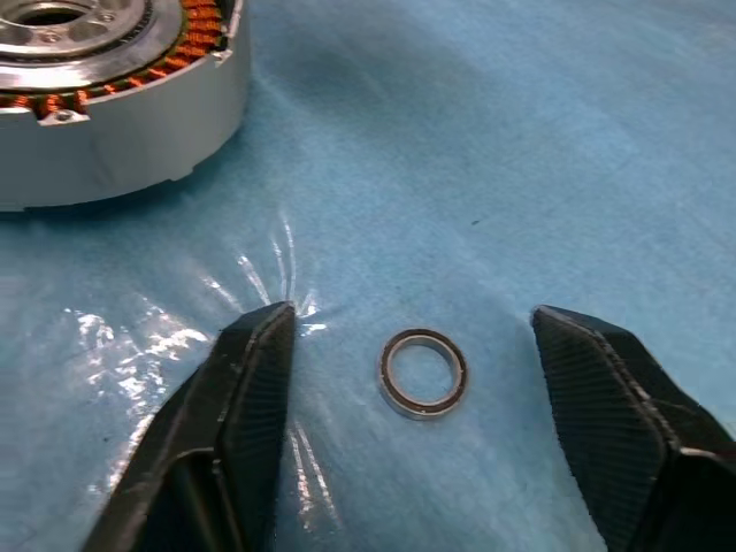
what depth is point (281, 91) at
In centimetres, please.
14.6
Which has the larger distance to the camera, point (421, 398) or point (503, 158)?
point (503, 158)
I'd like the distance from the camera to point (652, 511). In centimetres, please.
6.3
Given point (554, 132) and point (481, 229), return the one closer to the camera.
point (481, 229)
